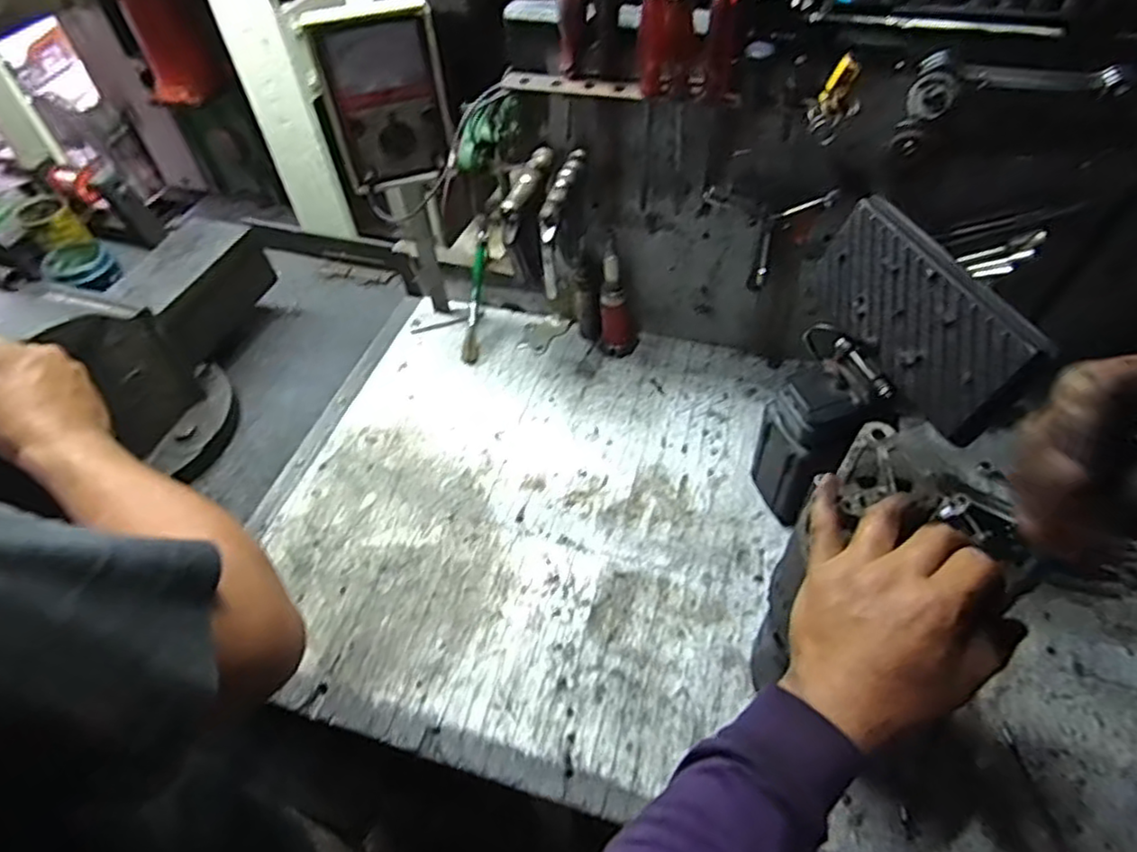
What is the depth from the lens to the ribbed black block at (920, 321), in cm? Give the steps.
Opposite edges: (832, 238), (1019, 399)
Actual size parallel to the image plane: about 20.7 cm
Apparent size = sqrt((1019 - 832)^2 + (399 - 238)^2) = 247 px
Focal length: about 670 px
Depth = focal length * actual size / apparent size = 670 * 20.7 / 247 = 56.1 cm
